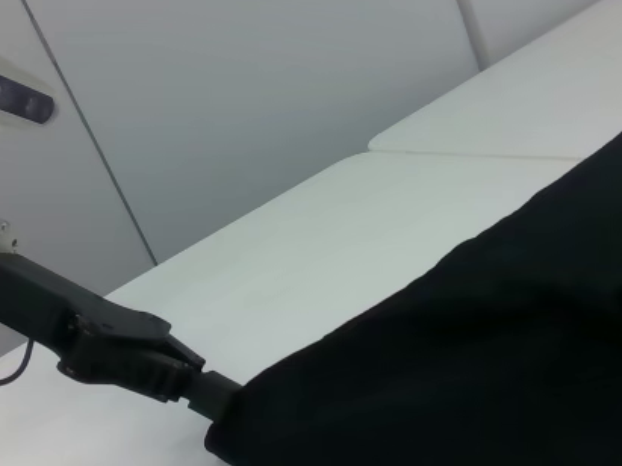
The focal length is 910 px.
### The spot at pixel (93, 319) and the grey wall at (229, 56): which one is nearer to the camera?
spot at pixel (93, 319)

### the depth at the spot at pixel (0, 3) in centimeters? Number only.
76.6

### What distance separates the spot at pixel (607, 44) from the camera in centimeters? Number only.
85.4

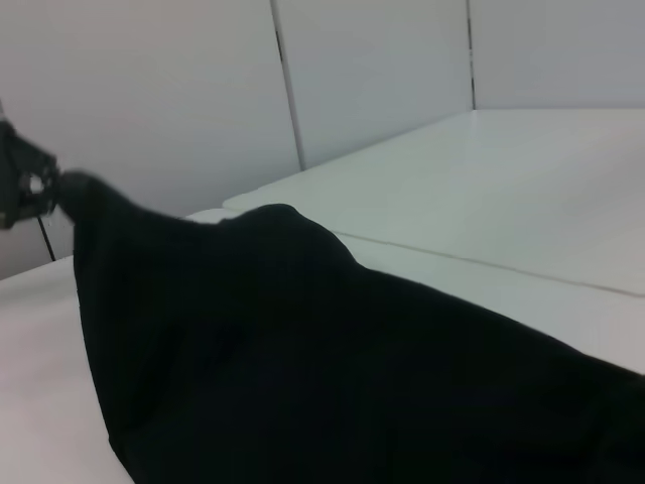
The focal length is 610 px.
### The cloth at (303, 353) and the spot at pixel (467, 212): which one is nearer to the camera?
cloth at (303, 353)

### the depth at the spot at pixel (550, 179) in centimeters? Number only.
70.1

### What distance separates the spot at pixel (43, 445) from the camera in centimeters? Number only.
38.3

